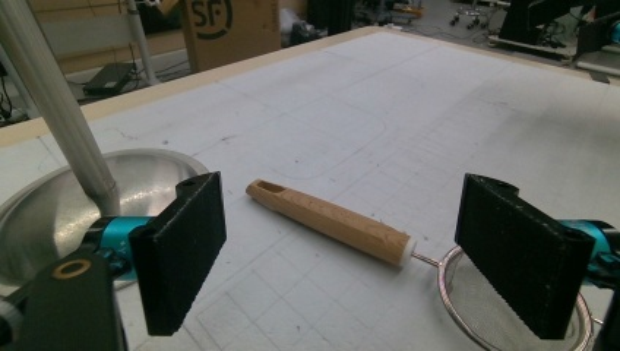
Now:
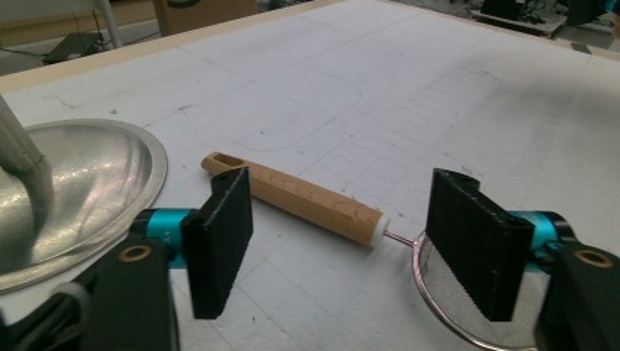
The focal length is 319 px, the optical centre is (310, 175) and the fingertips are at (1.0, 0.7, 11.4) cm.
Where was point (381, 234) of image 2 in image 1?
[409, 255]
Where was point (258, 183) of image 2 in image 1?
[297, 208]
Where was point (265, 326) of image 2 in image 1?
[308, 334]
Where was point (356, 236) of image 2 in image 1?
[386, 256]
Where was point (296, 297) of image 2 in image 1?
[334, 310]
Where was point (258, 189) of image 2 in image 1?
[296, 213]
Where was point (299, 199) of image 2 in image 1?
[334, 223]
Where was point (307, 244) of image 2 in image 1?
[342, 263]
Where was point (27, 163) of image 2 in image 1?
[104, 188]
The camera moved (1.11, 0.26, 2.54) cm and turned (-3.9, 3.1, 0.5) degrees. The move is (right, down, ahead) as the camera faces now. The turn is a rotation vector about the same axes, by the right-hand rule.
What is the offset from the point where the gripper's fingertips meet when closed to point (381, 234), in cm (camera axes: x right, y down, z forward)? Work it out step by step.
Same point in image 1: (409, 255)
Lens distortion: small
Corrected for the turn = (409, 255) rotated by (3.9, -3.1, -0.5) degrees = (390, 230)
Parallax in x = 390 - 381 = 9 px, too small to triangulate
Depth ≈ 16.3 cm
Right of the camera = (x - centre x) · depth / focal length = (381 - 310) · 16.3 / 319 = 3.6 cm
Down from the camera = (y - centre y) · depth / focal length = (234 - 175) · 16.3 / 319 = 3.0 cm
Offset = (right, down, depth) - fingertips = (3.6, 3.0, 16.3) - (1.0, 0.7, 11.4) = (2.6, 2.3, 4.9) cm
Between the fingers? no
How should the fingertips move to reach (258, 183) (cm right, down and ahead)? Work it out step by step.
Same point in image 1: (297, 208)
Lens distortion: small
Corrected for the turn = (297, 208) rotated by (3.9, -3.1, -0.5) degrees = (280, 186)
Parallax in x = 280 - 258 = 22 px
Pixels from centre = 280 - 310 = -30 px
Depth = (focal length · move right - pixels from centre · move ahead) / parallax = (319 · 1.11 - (-30) · 2.54) / 22 = (354.09 - (-76.2)) / 22 = 430.29 / 22 = 19.6 cm
Right of the camera = (x - centre x) · depth / focal length = (258 - 310) · 19.6 / 319 = -3.2 cm
Down from the camera = (y - centre y) · depth / focal length = (183 - 175) · 19.6 / 319 = 0.5 cm
Offset = (right, down, depth) - fingertips = (-3.2, 0.5, 19.6) - (1.0, 0.7, 11.4) = (-4.2, -0.2, 8.2) cm
Between the fingers? no
